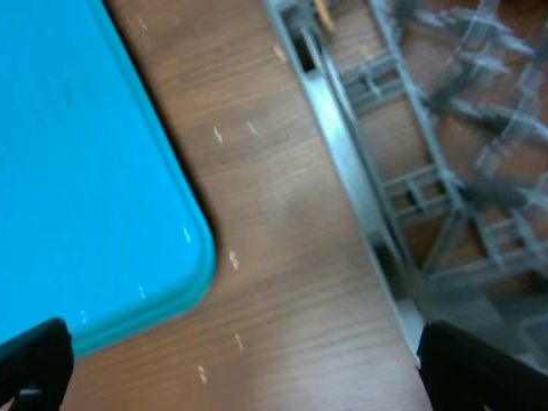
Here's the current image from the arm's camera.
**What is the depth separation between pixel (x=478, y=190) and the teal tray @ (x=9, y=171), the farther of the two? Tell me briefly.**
72 millimeters farther.

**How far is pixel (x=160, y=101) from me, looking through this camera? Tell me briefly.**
It's about 265 millimeters away.

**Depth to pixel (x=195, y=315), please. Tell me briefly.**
About 278 millimeters.

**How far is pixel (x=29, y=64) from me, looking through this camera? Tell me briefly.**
Pixel (x=29, y=64) sits about 280 millimeters away.

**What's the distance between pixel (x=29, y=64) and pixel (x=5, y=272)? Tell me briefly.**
About 181 millimeters.

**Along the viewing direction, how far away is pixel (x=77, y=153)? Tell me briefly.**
Close to 281 millimeters.

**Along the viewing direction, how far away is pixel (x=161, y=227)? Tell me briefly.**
It's roughly 274 millimeters from the lens.

